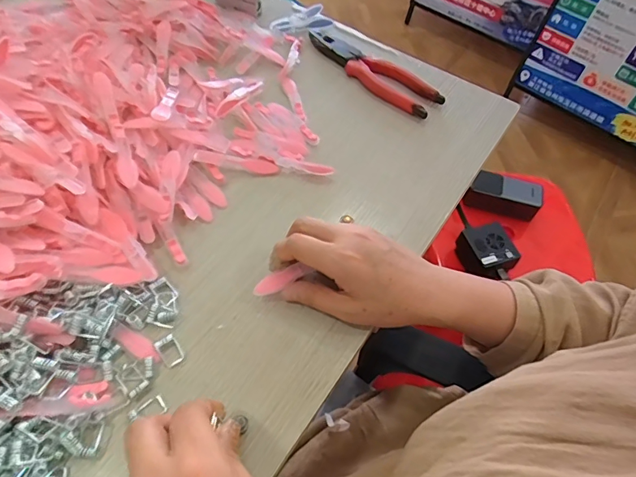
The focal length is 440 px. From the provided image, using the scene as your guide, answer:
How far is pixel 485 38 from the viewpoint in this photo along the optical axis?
167.8 cm

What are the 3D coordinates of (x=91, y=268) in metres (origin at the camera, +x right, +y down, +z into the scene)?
(-0.165, 0.022, 0.337)

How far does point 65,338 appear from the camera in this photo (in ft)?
1.053

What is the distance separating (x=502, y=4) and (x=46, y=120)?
1.737 meters

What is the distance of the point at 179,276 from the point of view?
0.359m

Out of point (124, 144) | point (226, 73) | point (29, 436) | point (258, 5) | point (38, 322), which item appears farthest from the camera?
point (258, 5)

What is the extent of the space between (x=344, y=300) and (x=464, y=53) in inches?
69.37

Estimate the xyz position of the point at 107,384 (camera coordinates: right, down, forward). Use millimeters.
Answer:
(-142, 99, 312)

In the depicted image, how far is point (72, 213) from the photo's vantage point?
1.216 ft

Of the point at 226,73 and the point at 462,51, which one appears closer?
the point at 226,73

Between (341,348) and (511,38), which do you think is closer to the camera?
(341,348)

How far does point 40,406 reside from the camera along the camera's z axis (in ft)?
0.965

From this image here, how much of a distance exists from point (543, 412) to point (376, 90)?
0.357 metres

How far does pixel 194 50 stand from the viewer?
1.645ft

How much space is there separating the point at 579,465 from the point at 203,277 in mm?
281

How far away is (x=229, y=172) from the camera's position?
16.25 inches

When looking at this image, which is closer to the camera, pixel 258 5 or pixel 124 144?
pixel 124 144

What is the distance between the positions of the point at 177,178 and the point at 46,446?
0.215 metres

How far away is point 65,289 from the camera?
13.27 inches

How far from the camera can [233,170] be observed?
0.413 metres

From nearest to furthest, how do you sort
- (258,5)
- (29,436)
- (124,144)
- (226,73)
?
(29,436), (124,144), (226,73), (258,5)

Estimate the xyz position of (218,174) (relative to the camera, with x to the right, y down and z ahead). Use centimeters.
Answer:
(-9.0, -5.8, 41.1)

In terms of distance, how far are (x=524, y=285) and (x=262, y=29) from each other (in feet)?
1.380
